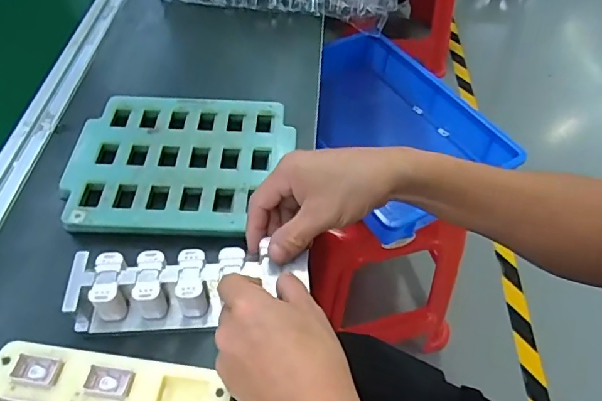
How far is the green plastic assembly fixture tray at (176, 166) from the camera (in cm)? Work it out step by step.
Opposite edges: (76, 142), (293, 150)
Real size ≈ 22.9 cm
Apparent size = √((293 - 76)² + (150 - 142)²) = 217 px
Focal length ≈ 490 px
Depth = focal length × real size / apparent size = 490 × 22.9 / 217 = 51.7 cm
